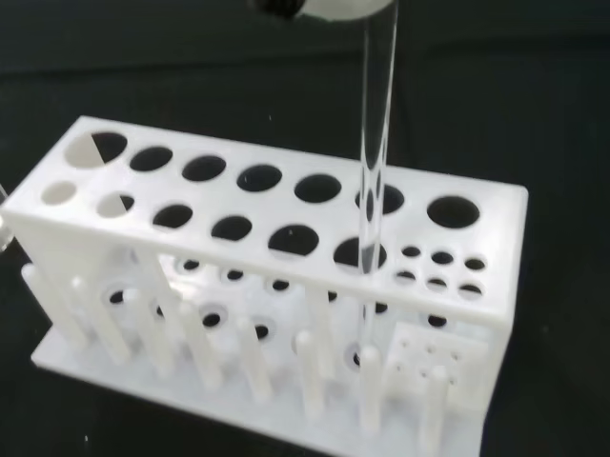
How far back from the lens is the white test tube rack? Roughly 0.336 meters
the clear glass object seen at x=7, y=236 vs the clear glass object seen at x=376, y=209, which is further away The clear glass object seen at x=7, y=236
